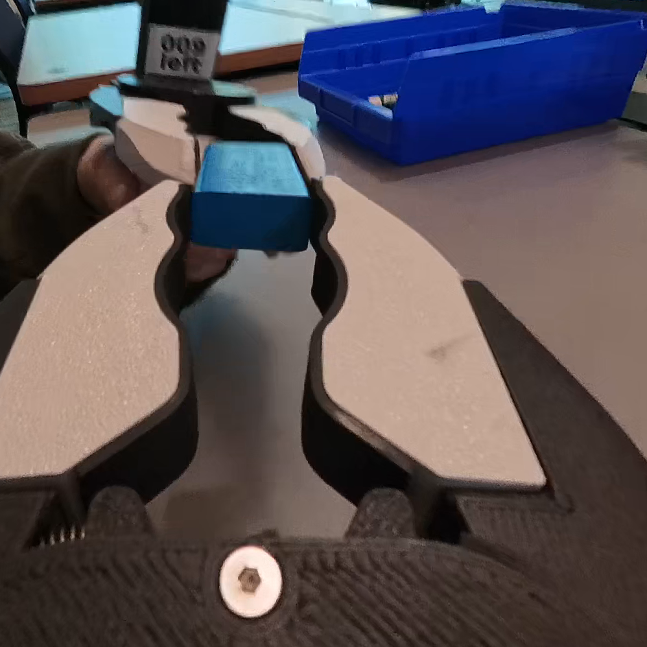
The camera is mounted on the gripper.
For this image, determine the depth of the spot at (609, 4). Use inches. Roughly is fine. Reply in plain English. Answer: The spot at (609, 4) appears at a camera distance of 71 inches.
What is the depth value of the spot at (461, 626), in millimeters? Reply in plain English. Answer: The estimated depth of the spot at (461, 626) from the camera is 56 millimeters.
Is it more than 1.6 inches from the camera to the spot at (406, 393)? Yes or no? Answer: Yes.
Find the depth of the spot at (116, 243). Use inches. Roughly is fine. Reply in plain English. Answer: The range from the camera to the spot at (116, 243) is 4 inches.
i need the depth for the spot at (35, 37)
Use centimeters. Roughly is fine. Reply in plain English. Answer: Seen from the camera, the spot at (35, 37) lies at a depth of 104 centimeters.
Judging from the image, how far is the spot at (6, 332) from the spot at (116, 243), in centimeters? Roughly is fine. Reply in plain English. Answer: A string stretched from the spot at (6, 332) to the spot at (116, 243) would measure 3 centimeters.
